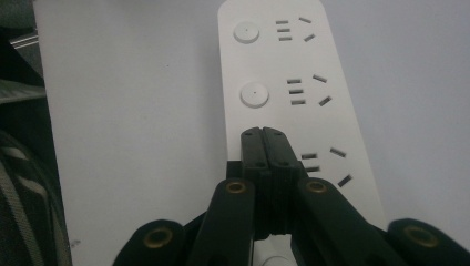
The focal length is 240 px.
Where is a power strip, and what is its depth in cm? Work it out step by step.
Position in the image: (286, 93)
Edges: (227, 137), (350, 101)
Span in pixels = √((350 - 227)² + (137 - 101)²) = 128 px
Real span ≈ 6.8 cm
Distance from the camera = focal length · real span / span in pixels = 240 · 6.8 / 128 = 12.8 cm
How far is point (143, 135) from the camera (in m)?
0.154
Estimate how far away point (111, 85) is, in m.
0.168
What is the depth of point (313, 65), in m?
0.135
